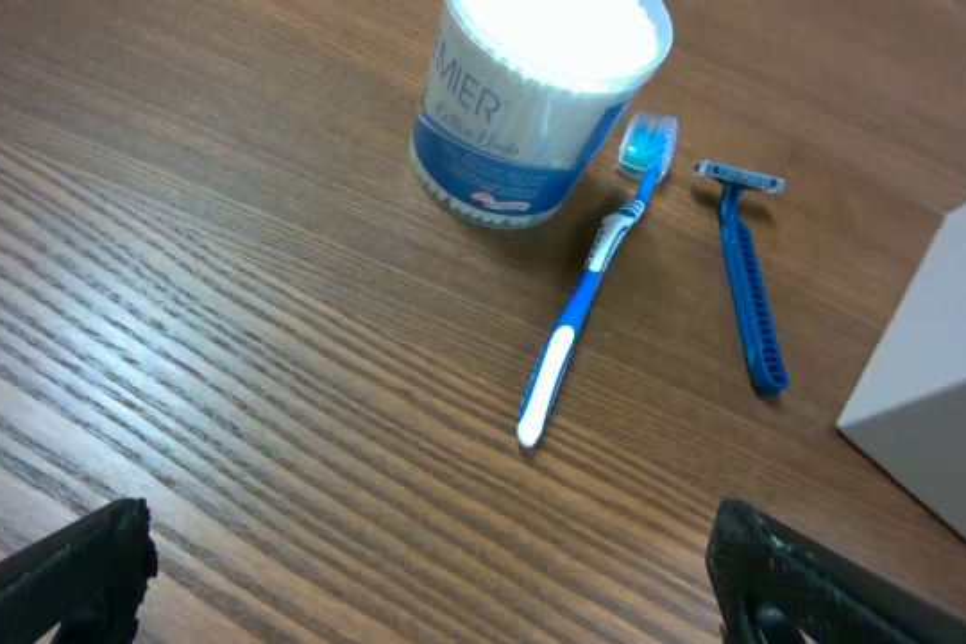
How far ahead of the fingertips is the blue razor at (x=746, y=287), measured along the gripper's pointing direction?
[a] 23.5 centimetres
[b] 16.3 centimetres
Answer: b
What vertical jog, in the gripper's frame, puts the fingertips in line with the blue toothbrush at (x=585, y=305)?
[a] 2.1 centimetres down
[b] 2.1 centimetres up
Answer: a
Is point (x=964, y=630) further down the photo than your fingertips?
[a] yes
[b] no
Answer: a
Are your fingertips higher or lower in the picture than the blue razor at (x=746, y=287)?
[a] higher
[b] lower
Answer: b
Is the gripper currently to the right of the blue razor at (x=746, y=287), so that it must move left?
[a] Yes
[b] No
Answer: b
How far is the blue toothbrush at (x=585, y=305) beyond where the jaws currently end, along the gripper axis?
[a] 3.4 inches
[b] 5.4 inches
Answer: b
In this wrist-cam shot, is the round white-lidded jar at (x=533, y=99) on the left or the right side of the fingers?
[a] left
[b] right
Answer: b
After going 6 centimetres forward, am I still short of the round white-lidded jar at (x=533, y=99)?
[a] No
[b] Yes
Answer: b
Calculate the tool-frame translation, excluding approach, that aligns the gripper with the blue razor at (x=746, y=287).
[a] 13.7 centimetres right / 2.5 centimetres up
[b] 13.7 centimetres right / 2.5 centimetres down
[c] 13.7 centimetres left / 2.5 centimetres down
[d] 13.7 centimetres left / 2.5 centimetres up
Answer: b
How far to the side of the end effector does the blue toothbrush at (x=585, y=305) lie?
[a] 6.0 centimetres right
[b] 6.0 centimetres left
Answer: a
